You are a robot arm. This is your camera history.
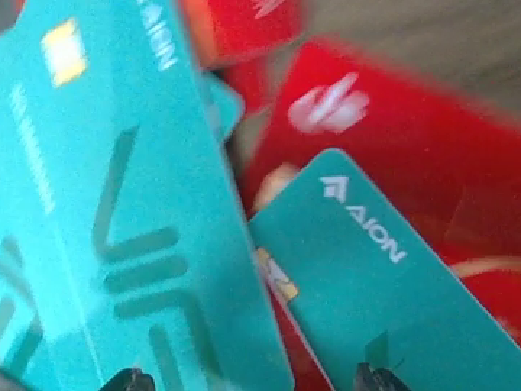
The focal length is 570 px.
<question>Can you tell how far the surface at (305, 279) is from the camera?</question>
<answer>Around 9.9 centimetres.</answer>
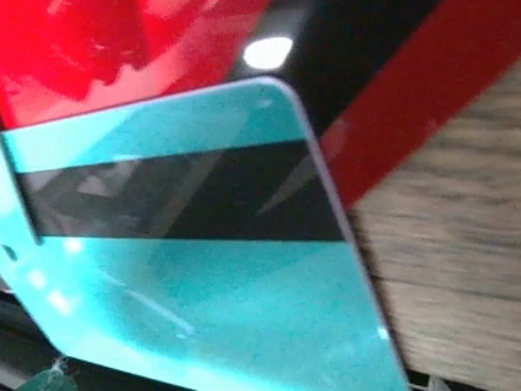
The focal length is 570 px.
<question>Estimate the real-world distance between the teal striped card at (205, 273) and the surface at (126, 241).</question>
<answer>Around 1.4 centimetres.</answer>
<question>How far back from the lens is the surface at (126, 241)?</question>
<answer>Around 8.1 centimetres.</answer>
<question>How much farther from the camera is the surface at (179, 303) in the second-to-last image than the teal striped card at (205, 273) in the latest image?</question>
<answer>3.2 centimetres.</answer>
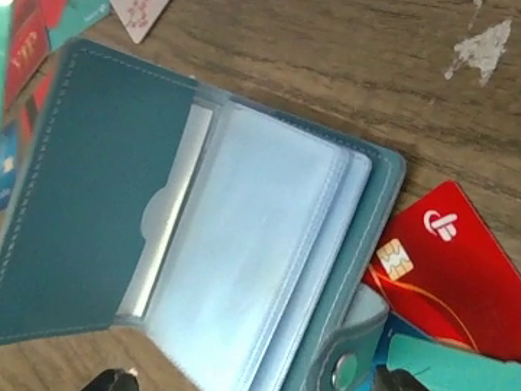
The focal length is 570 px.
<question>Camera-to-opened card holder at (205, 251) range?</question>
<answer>Around 20.5 centimetres.</answer>
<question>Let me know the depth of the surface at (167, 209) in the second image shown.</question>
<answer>Around 7.2 centimetres.</answer>
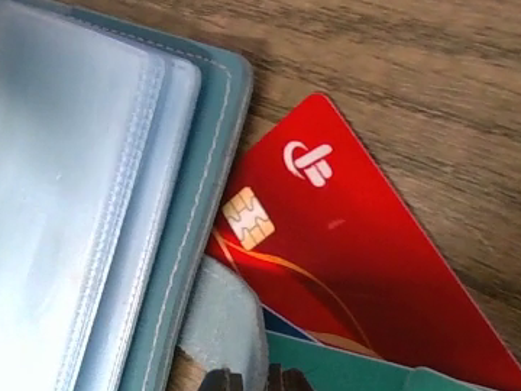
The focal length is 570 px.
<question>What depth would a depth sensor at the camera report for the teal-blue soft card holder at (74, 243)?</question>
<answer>Around 11.9 centimetres.</answer>
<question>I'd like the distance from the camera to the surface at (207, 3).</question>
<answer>Around 12.0 centimetres.</answer>
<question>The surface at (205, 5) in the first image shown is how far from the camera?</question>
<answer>Around 10.1 centimetres.</answer>
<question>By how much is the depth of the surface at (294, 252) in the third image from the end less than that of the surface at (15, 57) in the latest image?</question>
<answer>6.4 centimetres.</answer>
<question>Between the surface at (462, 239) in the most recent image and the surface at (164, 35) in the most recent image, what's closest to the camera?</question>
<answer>The surface at (462, 239) in the most recent image.</answer>
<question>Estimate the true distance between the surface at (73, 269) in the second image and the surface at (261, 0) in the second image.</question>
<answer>Around 6.4 centimetres.</answer>
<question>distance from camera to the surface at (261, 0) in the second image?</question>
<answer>Around 4.8 centimetres.</answer>
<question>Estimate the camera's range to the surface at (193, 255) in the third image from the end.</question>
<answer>Around 7.6 centimetres.</answer>
